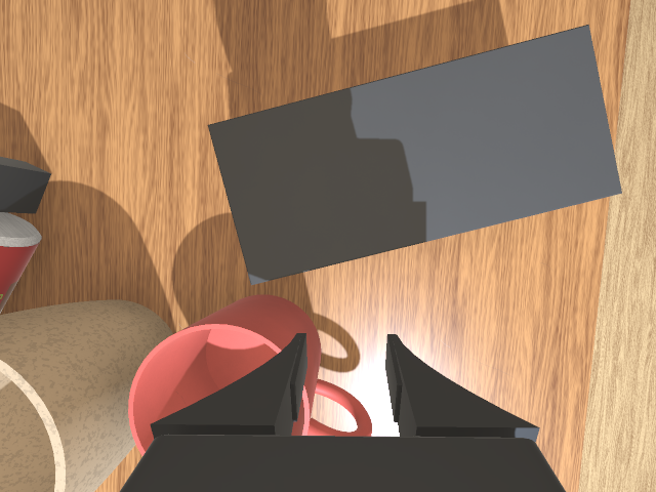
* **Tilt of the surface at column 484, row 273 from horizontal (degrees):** 0
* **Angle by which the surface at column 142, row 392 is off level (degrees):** 89
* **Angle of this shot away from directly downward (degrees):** 6
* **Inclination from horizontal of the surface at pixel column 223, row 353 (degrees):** 0
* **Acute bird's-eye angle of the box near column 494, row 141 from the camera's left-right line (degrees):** 14
